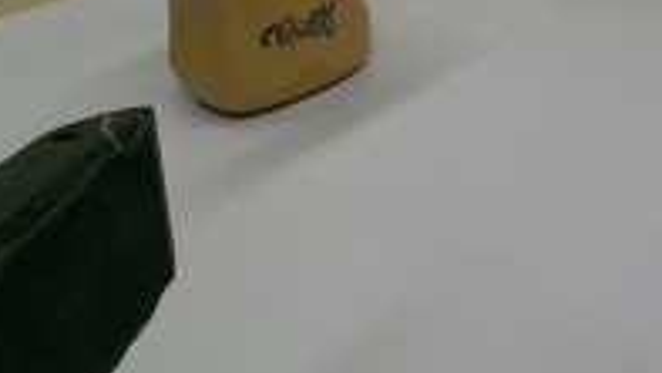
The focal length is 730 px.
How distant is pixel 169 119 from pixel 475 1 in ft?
0.52

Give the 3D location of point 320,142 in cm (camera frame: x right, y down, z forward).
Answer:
(-0.3, -1.7, 28.1)

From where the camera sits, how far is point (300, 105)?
1.003ft

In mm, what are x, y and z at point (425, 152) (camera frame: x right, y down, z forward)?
(35, -12, 265)

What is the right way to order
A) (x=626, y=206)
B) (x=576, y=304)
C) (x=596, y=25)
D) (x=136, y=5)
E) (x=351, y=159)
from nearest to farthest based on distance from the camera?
(x=576, y=304)
(x=626, y=206)
(x=351, y=159)
(x=596, y=25)
(x=136, y=5)

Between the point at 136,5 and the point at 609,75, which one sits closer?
the point at 609,75

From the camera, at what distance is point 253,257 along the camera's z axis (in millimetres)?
236

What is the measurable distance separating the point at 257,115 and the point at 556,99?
0.12 metres

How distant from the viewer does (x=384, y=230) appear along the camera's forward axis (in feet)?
0.77

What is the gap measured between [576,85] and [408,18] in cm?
10.5

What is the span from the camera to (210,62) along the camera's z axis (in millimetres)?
290

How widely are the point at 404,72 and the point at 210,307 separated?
141 millimetres

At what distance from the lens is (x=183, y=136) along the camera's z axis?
301 millimetres

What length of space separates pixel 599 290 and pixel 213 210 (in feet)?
0.43

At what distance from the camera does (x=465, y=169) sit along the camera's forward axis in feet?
0.83

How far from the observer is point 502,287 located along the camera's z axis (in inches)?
8.15

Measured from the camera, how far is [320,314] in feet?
0.69

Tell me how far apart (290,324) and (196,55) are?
12.7cm

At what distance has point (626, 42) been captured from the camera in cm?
30.8

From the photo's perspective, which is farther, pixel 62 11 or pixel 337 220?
pixel 62 11

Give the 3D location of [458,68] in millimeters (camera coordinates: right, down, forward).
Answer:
(55, -51, 310)

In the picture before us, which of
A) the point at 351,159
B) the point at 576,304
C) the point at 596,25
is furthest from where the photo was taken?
the point at 596,25
